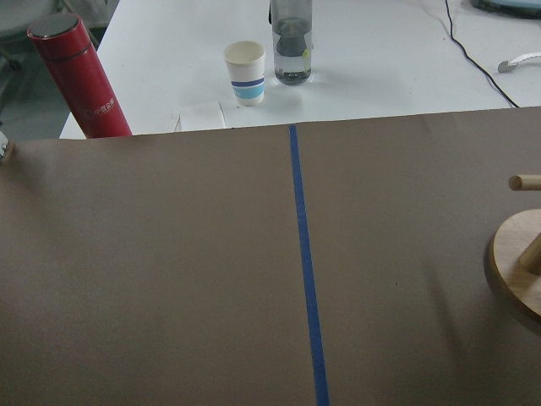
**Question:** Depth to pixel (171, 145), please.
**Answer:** ~51.1 centimetres

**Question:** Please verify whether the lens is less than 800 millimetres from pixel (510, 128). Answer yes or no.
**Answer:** yes

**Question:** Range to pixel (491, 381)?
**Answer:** ~30.2 centimetres

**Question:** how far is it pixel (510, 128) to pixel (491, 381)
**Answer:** ~33.3 centimetres

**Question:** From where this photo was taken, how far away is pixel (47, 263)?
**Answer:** ~39.8 centimetres

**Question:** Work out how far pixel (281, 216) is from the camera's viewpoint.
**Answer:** ~42.3 centimetres

